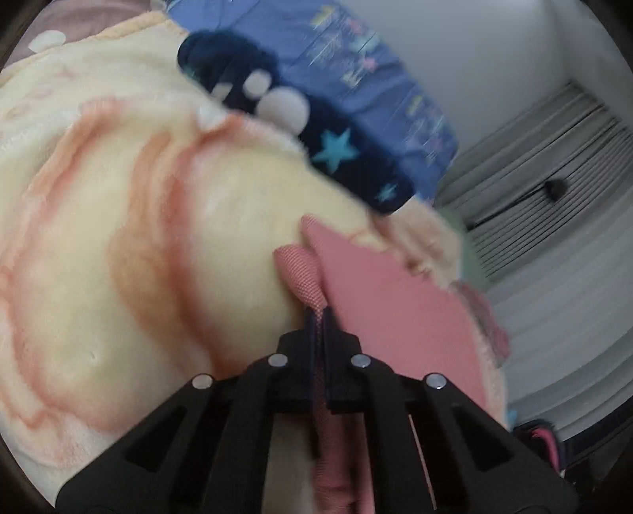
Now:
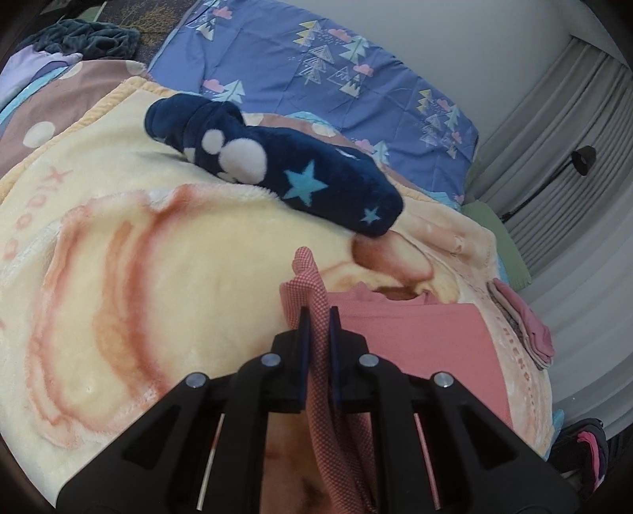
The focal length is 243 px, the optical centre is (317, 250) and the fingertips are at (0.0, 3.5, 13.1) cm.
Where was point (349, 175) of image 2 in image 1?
[376, 151]
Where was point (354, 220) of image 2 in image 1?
[370, 195]
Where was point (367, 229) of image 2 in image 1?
[379, 206]
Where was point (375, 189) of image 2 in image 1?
[394, 170]
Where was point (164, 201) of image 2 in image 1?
[213, 121]
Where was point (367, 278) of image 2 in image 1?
[384, 249]
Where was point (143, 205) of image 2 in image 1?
[189, 117]
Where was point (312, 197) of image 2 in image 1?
[340, 164]
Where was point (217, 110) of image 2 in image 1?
[266, 55]
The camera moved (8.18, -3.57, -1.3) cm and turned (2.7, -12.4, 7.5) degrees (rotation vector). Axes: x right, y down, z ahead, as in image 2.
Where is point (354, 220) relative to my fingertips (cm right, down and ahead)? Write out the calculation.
Same point in image 1: (370, 195)
Lens distortion: small
With the camera's turn undone = (370, 195) rotated by (-2.7, 12.4, -7.5) degrees = (420, 193)
Parallax in x = 420 - 354 = 66 px
Pixels from centre = 420 - 317 = 103 px
Depth = (focal length * move right - pixels from centre * move ahead) / parallax = (243 * 8.18 - 103 * (-1.3)) / 66 = (1987.74 - (-133.9)) / 66 = 2121.64 / 66 = 32.1 cm
Right of the camera = (x - centre x) * depth / focal length = (354 - 317) * 32.1 / 243 = 4.9 cm
Down from the camera = (y - centre y) * depth / focal length = (220 - 250) * 32.1 / 243 = -4.0 cm
Offset = (right, down, depth) - fingertips = (4.9, -4.0, 32.1) - (0.0, 3.5, 13.1) = (4.9, -7.5, 19.0) cm
Between the fingers? no
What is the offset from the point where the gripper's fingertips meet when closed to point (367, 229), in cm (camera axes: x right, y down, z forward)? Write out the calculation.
Same point in image 1: (379, 206)
Lens distortion: small
With the camera's turn undone = (379, 206) rotated by (-2.7, 12.4, -7.5) degrees = (432, 203)
Parallax in x = 432 - 367 = 65 px
Pixels from centre = 432 - 317 = 115 px
Depth = (focal length * move right - pixels from centre * move ahead) / parallax = (243 * 8.18 - 115 * (-1.3)) / 65 = (1987.74 - (-149.5)) / 65 = 2137.24 / 65 = 32.9 cm
Right of the camera: about 7.0 cm
Down from the camera: about -2.9 cm
Offset = (right, down, depth) - fingertips = (7.0, -2.9, 32.9) - (0.0, 3.5, 13.1) = (7.0, -6.4, 19.8) cm
Between the fingers? no
